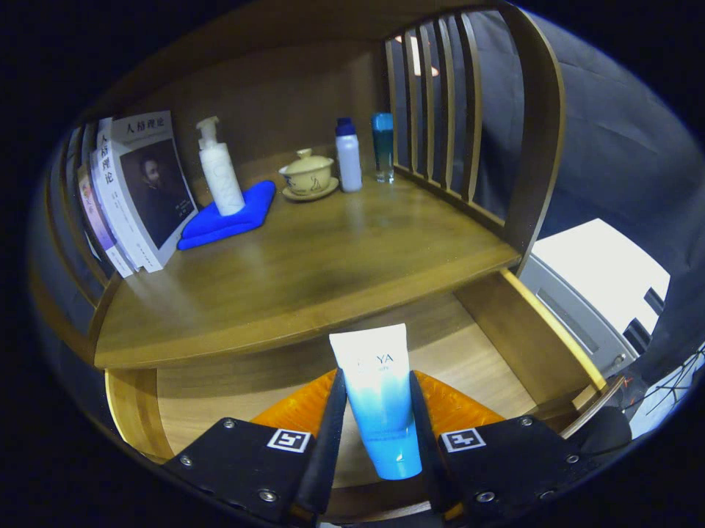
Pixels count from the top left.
### Camera distance of the white pump bottle near 220,169?
0.297 m.

### What depth does the camera see the blue cloth near 230,223 at?
0.297 m.

### Report the depth value at pixel 180,270.
0.254 m.

### distance from camera to the lidded cup near 307,174?
0.315 m.

### What depth does the camera see pixel 487,405 at?
0.178 m.

